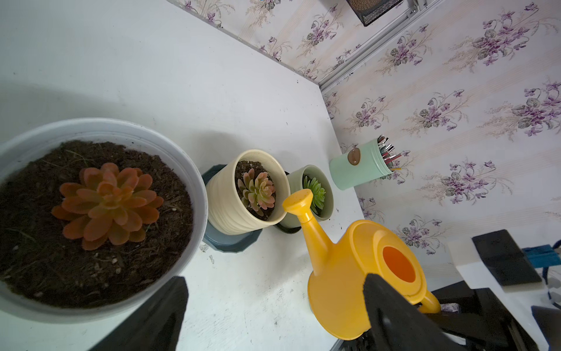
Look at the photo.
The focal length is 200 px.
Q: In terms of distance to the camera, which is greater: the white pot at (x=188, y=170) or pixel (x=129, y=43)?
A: Probably pixel (x=129, y=43).
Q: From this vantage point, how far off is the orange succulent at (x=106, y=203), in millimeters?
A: 141 mm or so.
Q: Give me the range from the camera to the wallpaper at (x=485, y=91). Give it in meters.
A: Around 0.568 m.
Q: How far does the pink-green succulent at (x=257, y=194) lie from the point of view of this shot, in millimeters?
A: Depth: 277 mm.
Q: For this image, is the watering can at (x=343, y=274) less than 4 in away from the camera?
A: No
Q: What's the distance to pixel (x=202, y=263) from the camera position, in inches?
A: Roughly 11.0 in.
